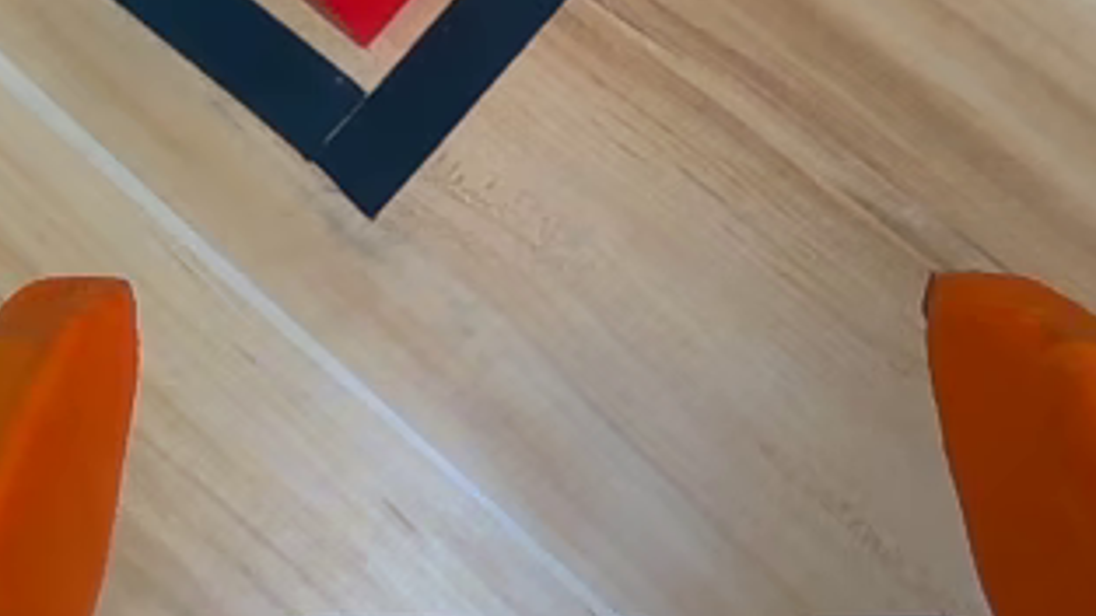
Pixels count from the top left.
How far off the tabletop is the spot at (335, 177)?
roughly 0.0 cm
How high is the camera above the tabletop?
roughly 28.4 cm
